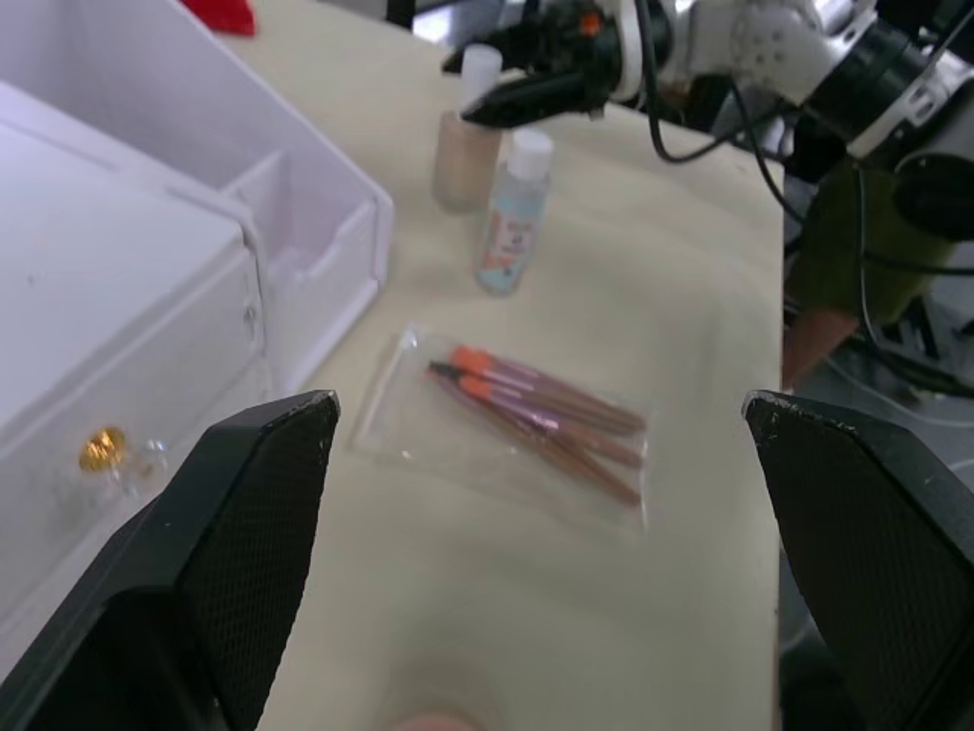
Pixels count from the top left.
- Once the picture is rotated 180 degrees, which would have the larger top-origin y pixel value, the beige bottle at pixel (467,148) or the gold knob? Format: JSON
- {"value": "the beige bottle"}
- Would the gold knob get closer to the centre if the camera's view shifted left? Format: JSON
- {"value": "yes"}
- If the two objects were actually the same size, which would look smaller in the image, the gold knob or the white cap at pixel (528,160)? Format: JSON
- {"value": "the white cap"}
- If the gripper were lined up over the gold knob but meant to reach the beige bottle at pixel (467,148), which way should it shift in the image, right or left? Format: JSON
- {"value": "right"}
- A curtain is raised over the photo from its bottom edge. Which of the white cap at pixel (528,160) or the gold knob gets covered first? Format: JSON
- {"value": "the gold knob"}
